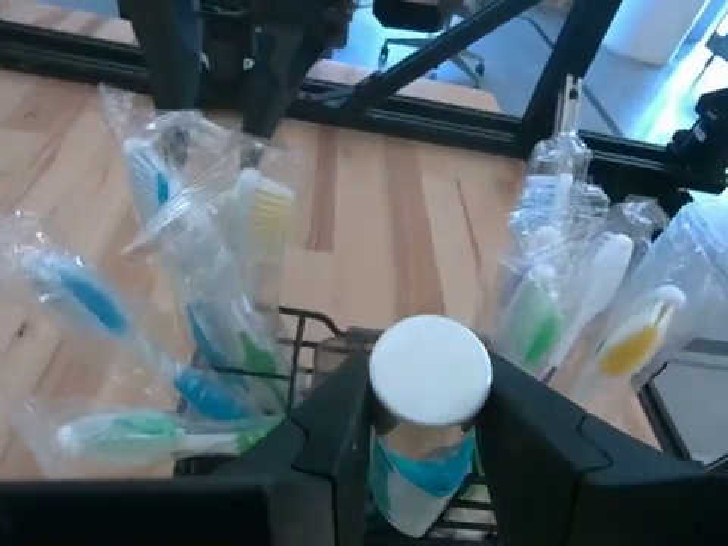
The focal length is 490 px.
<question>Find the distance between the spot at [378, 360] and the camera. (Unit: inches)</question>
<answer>Somewhere near 3.6 in.</answer>
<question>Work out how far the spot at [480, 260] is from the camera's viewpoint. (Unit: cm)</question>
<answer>Close to 43.8 cm.</answer>
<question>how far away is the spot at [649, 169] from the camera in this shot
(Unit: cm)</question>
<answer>60.2 cm or so.</answer>
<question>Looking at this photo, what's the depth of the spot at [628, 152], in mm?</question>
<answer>It's about 626 mm away.</answer>
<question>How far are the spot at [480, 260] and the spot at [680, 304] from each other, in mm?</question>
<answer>I'd say 322 mm.</answer>
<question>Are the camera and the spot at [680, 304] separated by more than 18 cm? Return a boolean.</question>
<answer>false</answer>
